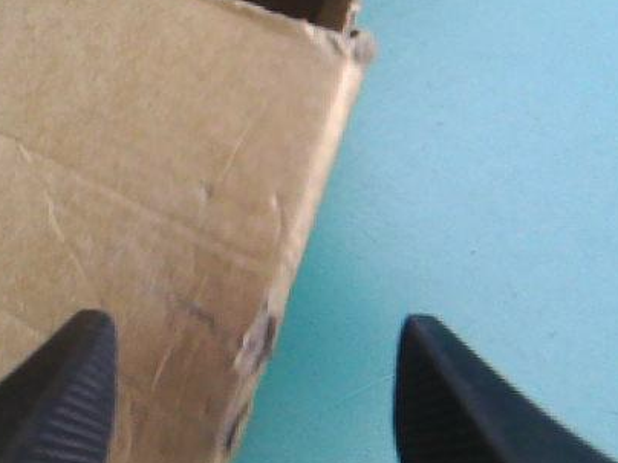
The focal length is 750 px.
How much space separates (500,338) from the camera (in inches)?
10.81

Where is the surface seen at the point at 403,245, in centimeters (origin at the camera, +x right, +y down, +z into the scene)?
(3.3, 0.5, 27.5)

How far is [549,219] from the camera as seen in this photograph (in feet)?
0.903

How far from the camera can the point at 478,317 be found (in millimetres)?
275

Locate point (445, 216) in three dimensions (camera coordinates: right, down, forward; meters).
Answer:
(0.049, -0.006, 0.275)

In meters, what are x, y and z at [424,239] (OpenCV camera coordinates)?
(0.041, 0.002, 0.275)

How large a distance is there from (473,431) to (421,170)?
19.2cm

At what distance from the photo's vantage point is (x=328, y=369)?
0.900 feet

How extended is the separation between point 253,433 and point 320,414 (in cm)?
2.5

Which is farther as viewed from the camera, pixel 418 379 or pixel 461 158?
pixel 461 158

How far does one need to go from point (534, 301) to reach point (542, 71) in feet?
0.269

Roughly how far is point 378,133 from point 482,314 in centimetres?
7.3

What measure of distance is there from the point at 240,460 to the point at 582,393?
11.9 centimetres

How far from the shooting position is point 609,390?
274 mm

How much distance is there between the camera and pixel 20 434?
8.2cm

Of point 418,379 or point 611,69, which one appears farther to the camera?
point 611,69

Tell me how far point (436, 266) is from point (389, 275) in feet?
0.056

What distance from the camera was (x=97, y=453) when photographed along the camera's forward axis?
112 mm

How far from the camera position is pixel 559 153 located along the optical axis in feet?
0.904

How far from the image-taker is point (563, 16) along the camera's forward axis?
10.89 inches

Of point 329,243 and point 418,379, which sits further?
point 329,243
